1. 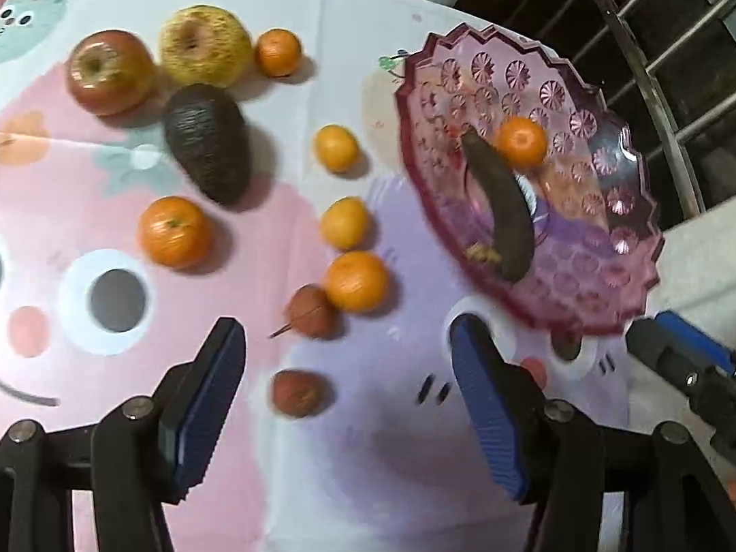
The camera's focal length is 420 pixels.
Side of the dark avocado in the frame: left.
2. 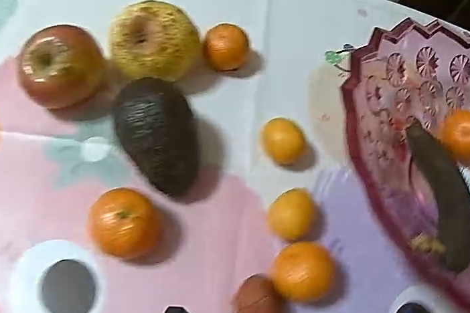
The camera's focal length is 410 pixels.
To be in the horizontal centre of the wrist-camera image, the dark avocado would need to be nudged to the right.
